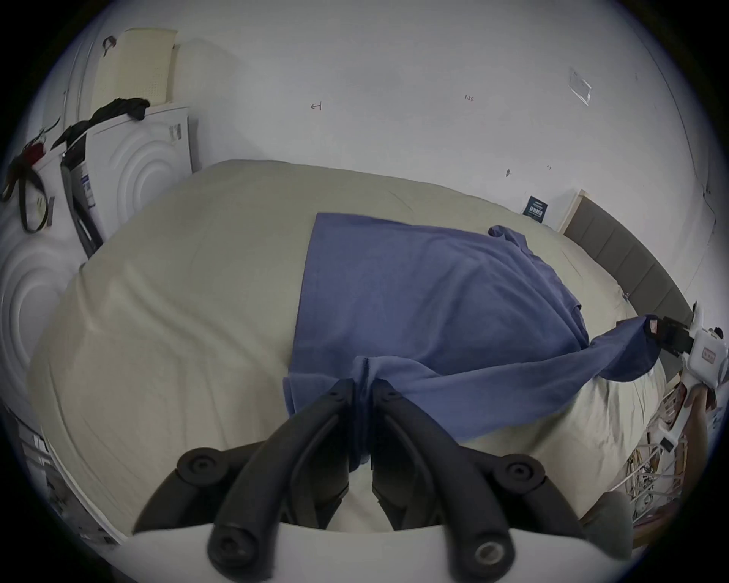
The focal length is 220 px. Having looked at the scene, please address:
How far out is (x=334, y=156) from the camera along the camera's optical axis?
83.8cm

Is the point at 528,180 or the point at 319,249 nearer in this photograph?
the point at 319,249

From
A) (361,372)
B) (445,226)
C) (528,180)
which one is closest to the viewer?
(361,372)

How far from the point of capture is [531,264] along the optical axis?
0.397 m

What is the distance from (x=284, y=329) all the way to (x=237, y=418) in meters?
0.111

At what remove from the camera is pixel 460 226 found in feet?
1.754

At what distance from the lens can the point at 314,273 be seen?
29.9cm

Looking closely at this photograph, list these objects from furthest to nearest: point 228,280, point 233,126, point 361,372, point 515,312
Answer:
1. point 233,126
2. point 515,312
3. point 228,280
4. point 361,372

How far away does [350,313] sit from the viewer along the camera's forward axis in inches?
10.10

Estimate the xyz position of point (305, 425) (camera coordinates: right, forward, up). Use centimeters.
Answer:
(-2.2, 6.8, -4.9)

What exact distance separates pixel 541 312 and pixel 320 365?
380mm

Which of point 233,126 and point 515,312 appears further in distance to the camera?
point 233,126

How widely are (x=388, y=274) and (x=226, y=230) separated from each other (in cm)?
31.4

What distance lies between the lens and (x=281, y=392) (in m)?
0.181

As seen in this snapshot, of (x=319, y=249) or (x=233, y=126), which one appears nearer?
(x=319, y=249)

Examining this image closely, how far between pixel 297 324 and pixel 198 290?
16.0cm

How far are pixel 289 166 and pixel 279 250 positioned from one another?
2.024ft

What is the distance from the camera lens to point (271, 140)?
0.764 meters

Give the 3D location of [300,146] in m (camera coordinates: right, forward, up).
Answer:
(-0.290, 0.796, 0.656)

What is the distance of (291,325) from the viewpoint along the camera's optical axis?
0.774 ft

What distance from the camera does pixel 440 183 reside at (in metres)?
0.925

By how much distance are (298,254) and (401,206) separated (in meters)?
0.349

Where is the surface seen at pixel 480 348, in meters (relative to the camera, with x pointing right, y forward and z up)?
(0.148, 0.246, -0.072)
